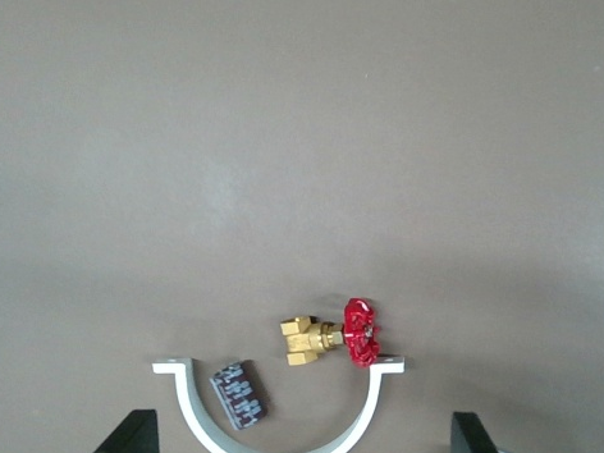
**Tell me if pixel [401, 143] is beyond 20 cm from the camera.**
Yes.

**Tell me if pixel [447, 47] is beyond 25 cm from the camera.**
Yes.

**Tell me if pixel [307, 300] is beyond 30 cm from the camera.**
Yes.

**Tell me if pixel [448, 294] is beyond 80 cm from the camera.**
No.

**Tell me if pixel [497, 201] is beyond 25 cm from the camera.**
Yes.

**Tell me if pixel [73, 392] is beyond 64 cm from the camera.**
No.

